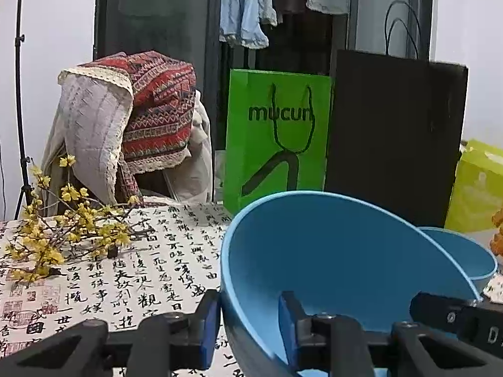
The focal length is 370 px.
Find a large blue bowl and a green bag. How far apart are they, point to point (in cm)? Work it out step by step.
Large blue bowl: at (347, 257), depth ≈ 23.2 cm
Green bag: at (278, 113), depth ≈ 65.2 cm
Difference across the image ≈ 20.1 cm
Depth difference = 65.2 - 23.2 = 42.0 cm
Distance = √(difference across the image² + depth difference²) = √(20.1² + 42.0²) = 46.6 cm
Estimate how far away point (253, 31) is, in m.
2.59
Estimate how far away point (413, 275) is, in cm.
21.7
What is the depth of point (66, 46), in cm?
159.8
